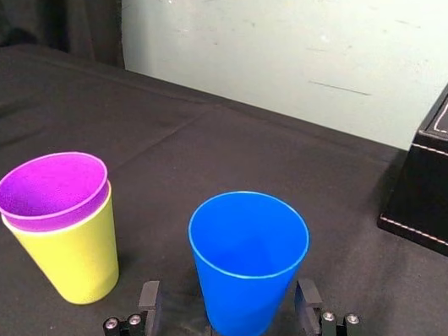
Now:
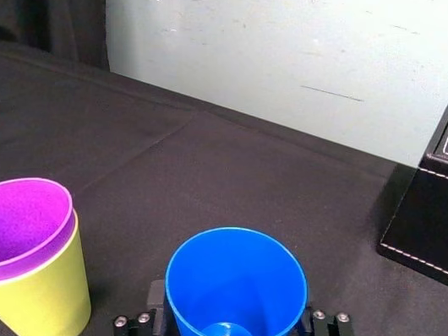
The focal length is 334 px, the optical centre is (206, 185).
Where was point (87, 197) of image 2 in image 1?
[111, 180]
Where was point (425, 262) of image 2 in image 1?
[421, 233]
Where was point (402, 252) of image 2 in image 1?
[400, 225]
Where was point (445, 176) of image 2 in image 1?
[436, 150]
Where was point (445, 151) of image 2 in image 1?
[436, 128]
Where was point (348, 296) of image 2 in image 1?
[350, 263]
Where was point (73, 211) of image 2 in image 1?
[107, 180]
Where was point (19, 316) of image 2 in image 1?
[63, 266]
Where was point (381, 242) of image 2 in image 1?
[381, 216]
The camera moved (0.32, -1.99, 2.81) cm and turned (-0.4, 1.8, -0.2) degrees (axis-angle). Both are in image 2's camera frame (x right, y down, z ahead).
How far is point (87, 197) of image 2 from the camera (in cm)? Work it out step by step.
Match in image 1: (111, 180)
Lens distortion: small
With the camera's turn undone = (111, 180) rotated by (0.4, -1.8, 0.2) degrees = (100, 177)
Disparity in y = 177 - 197 = -20 px
Pixels from centre = 177 - 185 = -8 px
Depth = (focal length * move down - pixels from centre * move ahead) / disparity = (334 * (-1.99) - (-8) * 2.81) / (-20) = (-664.66 - (-22.48)) / (-20) = -642.18 / (-20) = 32.1 cm
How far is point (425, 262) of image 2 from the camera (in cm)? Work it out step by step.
Match in image 1: (421, 233)
Lens distortion: small
With the camera's turn undone = (421, 233) rotated by (0.4, -1.8, 0.2) degrees = (406, 230)
Disparity in y = 230 - 262 = -32 px
Pixels from centre = 230 - 185 = 45 px
Depth = (focal length * move down - pixels from centre * move ahead) / disparity = (334 * (-1.99) - 45 * 2.81) / (-32) = (-664.66 - 126.45) / (-32) = -791.11 / (-32) = 24.7 cm
